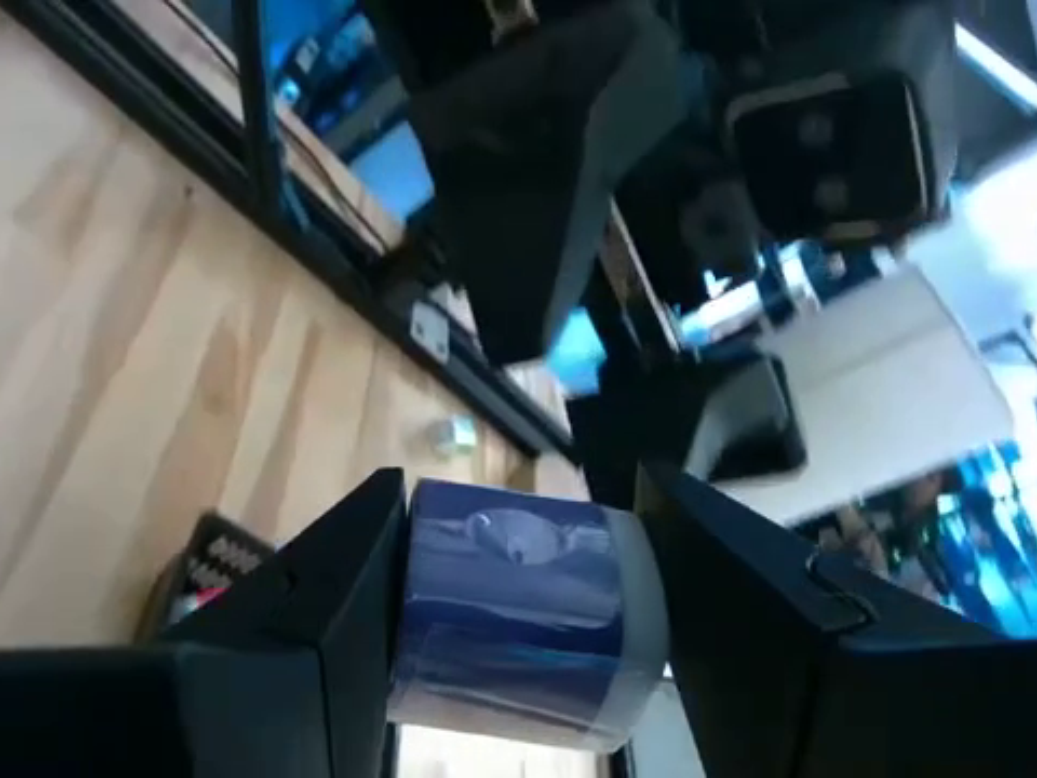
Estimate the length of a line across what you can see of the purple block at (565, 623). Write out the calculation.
True size ≈ 3.3 cm
Endpoints: (402, 600), (665, 638)
Size in the image = √((665 - 402)² + (638 - 600)²) = 266 px
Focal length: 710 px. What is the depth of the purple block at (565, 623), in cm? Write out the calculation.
Distance = focal length × true size / size in the image = 710 × 3.3 / 266 = 8.8 cm
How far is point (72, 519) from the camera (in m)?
0.351
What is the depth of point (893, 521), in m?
3.531
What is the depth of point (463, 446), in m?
0.648
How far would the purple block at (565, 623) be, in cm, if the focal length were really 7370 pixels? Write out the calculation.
Distance = focal length × true size / size in the image = 7370 × 3.3 / 266 = 91.4 cm
